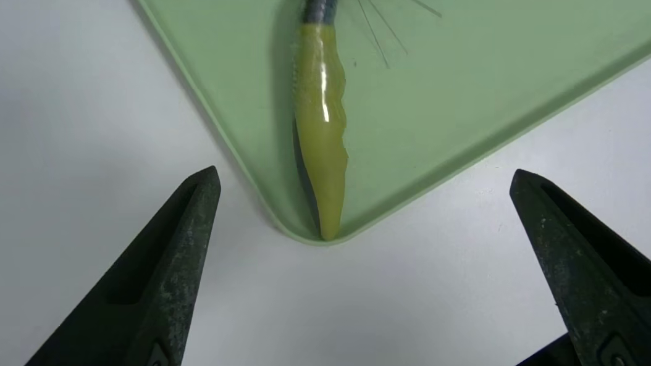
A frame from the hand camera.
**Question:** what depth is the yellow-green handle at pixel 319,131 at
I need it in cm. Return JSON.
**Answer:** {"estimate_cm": 21.1}

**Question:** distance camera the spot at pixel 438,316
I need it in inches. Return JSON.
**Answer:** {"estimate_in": 10.1}

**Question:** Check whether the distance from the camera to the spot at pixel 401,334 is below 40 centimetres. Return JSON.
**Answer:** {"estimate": true}

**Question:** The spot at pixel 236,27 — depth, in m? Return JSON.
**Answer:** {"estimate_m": 0.232}

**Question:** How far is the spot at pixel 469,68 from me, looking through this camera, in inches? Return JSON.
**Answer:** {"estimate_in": 9.7}

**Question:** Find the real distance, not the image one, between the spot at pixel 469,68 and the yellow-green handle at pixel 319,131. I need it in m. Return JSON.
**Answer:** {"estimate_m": 0.107}

